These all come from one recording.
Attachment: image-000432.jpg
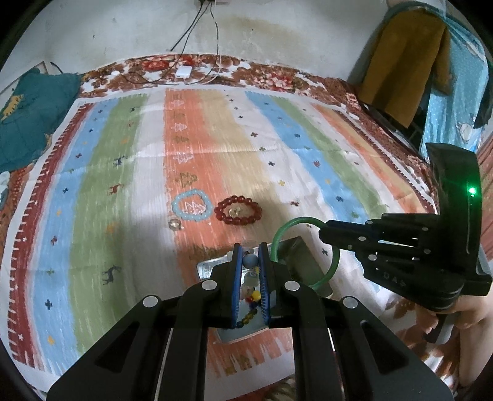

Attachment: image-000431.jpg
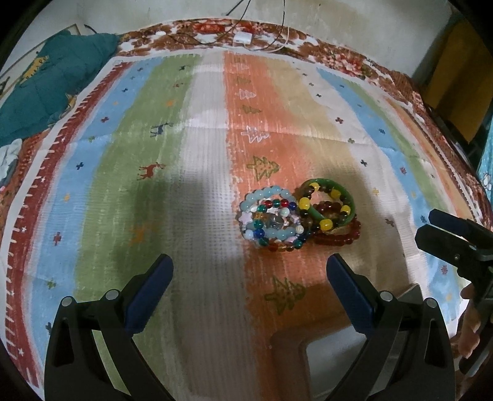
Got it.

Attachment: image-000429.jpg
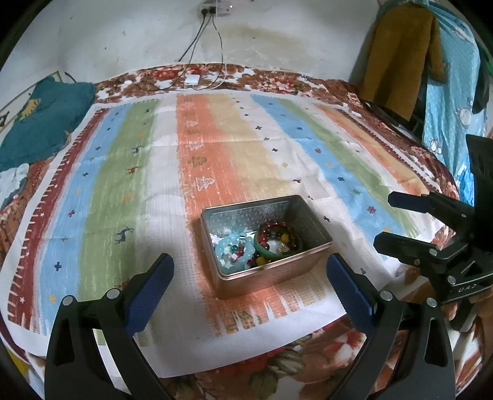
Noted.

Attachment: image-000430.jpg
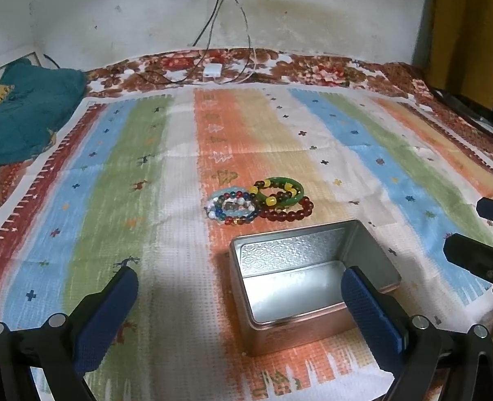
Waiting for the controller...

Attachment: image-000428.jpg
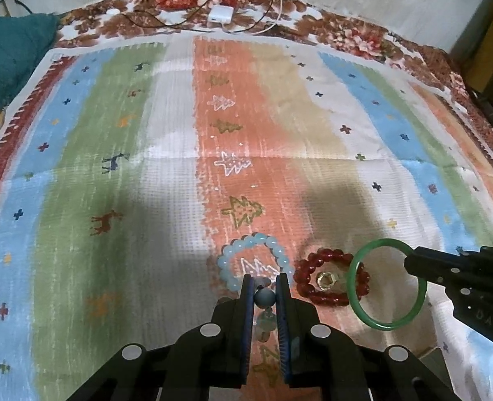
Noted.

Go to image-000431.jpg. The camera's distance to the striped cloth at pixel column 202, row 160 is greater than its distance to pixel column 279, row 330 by 8.1 centimetres.
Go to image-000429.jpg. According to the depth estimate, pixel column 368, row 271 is 25.2 centimetres from the camera.
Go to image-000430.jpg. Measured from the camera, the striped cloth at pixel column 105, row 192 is 37.1 centimetres away.
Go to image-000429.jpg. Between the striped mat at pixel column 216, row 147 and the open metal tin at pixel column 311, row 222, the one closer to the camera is the open metal tin.
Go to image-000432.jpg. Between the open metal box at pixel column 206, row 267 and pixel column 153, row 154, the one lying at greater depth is pixel column 153, row 154.
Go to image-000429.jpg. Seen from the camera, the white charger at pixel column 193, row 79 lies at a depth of 78.4 centimetres.
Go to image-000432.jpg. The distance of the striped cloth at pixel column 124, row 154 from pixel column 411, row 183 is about 103.3 centimetres.
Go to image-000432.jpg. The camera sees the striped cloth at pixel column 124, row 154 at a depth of 34.2 centimetres.
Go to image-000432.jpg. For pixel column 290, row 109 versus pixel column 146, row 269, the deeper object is pixel column 290, row 109.
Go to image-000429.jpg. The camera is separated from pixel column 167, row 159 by 37.7 centimetres.
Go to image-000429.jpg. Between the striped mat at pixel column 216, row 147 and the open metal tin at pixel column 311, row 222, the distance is 29.1 centimetres.
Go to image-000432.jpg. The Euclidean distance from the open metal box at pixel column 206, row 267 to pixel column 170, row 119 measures 44.1 centimetres.
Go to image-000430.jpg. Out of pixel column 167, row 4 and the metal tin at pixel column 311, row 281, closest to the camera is the metal tin at pixel column 311, row 281.
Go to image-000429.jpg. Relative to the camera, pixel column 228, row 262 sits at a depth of 24.6 centimetres.
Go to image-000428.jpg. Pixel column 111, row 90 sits 36.0 centimetres from the camera.
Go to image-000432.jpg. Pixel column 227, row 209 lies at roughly 32.6 centimetres from the camera.
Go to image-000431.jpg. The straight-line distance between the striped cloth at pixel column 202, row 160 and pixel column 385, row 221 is 27.6 centimetres.
